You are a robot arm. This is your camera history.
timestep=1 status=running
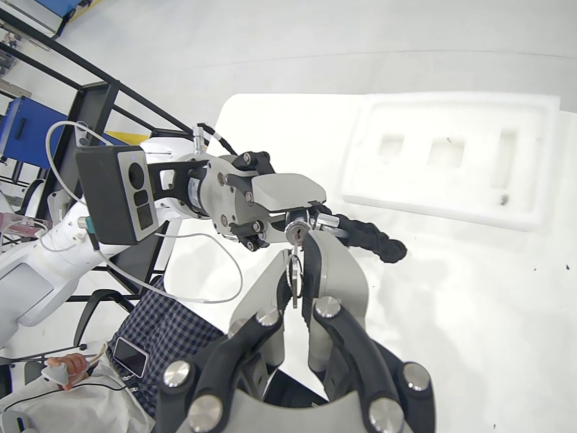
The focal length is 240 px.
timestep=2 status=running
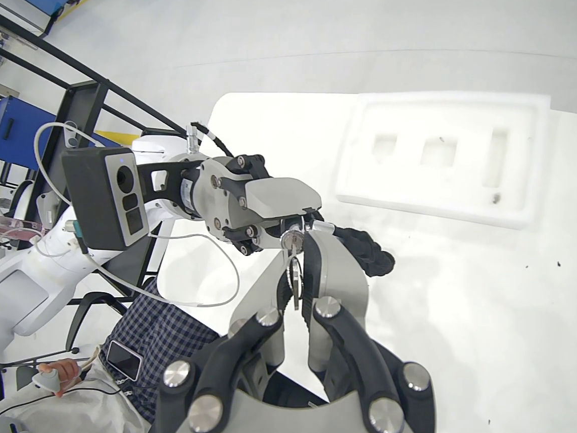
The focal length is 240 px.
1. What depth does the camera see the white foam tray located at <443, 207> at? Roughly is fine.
~38 cm
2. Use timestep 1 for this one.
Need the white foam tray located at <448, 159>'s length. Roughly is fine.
~33 cm
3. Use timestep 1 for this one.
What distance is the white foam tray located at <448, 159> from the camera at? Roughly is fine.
~39 cm
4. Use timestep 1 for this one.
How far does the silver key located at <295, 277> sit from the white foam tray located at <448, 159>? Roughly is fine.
~41 cm
